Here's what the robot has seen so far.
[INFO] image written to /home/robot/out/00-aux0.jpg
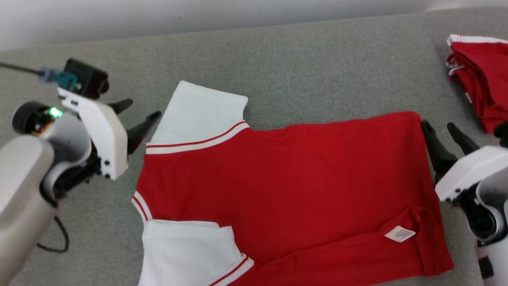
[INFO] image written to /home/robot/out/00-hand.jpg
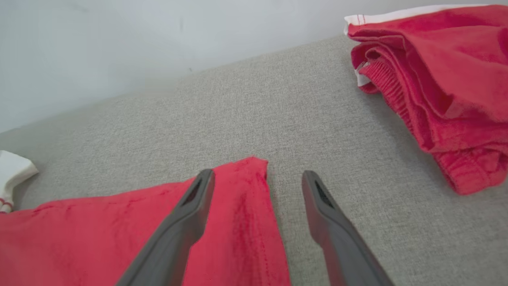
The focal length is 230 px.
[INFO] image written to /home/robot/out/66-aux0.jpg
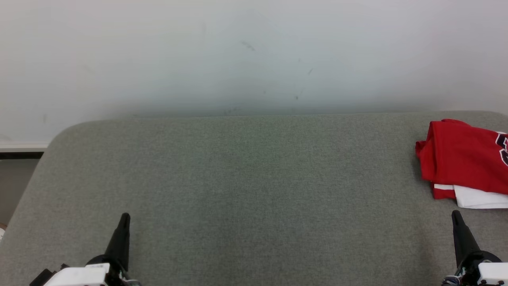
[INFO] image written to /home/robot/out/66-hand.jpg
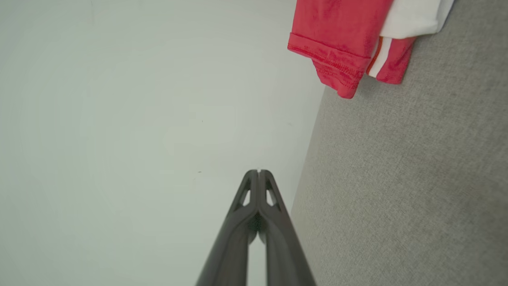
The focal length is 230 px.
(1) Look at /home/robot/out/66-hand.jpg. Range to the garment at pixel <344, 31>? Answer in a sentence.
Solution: The distance from the camera to the garment at pixel <344, 31> comes out to 18.4cm.
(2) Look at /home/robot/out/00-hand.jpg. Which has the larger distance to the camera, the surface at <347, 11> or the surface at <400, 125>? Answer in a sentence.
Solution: Of the pair the surface at <347, 11> and the surface at <400, 125>, the one farther out is the surface at <347, 11>.
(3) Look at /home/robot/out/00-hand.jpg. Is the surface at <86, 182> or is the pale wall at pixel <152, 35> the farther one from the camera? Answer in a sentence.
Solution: Comparing the pale wall at pixel <152, 35> and the surface at <86, 182>, the more distant object is the pale wall at pixel <152, 35>.
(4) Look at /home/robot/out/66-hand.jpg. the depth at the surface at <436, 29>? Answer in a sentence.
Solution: The z-distance from the camera to the surface at <436, 29> is 13.3cm.
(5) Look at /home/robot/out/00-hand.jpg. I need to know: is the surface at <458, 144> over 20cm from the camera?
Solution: Nope
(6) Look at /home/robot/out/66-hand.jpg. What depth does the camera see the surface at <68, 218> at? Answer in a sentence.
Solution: The surface at <68, 218> has a depth from the camera of 52.3cm.
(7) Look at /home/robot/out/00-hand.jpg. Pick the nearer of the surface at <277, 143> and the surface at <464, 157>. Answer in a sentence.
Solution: The surface at <277, 143> and the surface at <464, 157> differ in depth, and the closer of them is the surface at <464, 157>.
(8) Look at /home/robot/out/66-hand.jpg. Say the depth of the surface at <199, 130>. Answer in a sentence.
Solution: The surface at <199, 130> has a depth from the camera of 46.8cm.
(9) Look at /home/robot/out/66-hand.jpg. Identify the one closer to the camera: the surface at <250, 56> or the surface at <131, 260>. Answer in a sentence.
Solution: Between the surface at <250, 56> and the surface at <131, 260>, the one closer to the camera is the surface at <250, 56>.
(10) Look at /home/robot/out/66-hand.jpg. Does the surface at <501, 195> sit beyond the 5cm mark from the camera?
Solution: Yep
